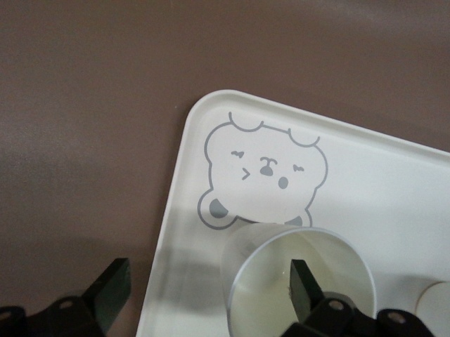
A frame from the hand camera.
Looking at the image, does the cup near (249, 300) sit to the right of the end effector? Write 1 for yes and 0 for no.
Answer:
1
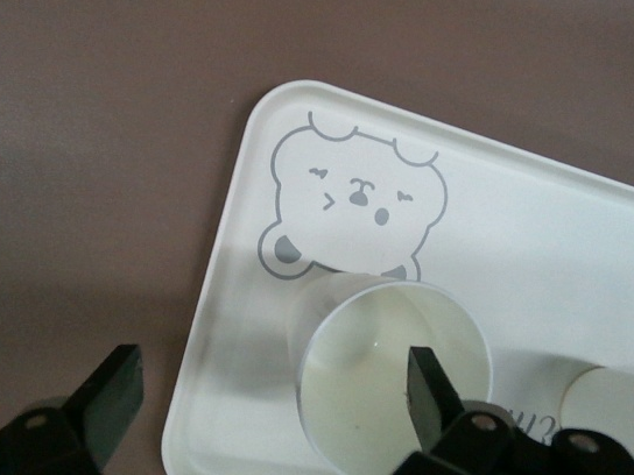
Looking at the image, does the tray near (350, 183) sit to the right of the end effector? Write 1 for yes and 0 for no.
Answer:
1
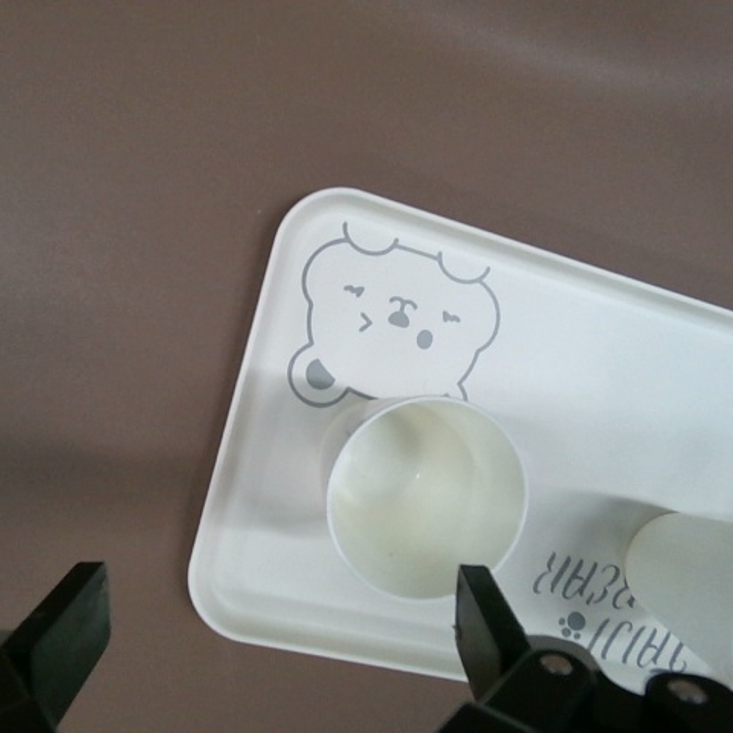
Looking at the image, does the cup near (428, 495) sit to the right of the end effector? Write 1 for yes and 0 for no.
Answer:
1
